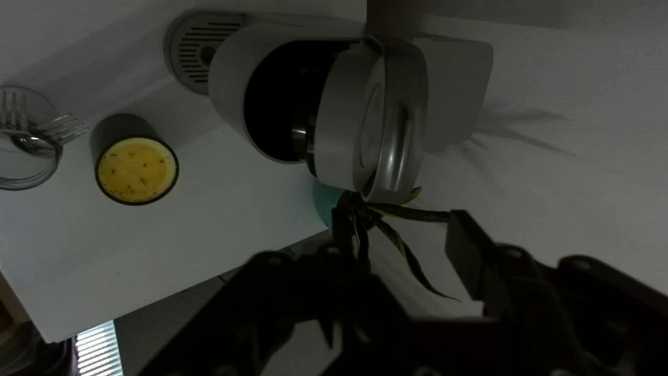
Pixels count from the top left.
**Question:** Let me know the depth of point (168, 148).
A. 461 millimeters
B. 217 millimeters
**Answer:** A

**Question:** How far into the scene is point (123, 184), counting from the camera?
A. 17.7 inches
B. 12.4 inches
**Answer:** A

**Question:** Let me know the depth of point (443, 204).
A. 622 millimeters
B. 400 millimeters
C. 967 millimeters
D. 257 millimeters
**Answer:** C

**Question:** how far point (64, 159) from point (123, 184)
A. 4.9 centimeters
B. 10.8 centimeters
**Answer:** B

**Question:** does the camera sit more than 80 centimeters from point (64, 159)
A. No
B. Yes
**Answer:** A

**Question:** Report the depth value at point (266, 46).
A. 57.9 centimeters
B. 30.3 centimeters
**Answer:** B

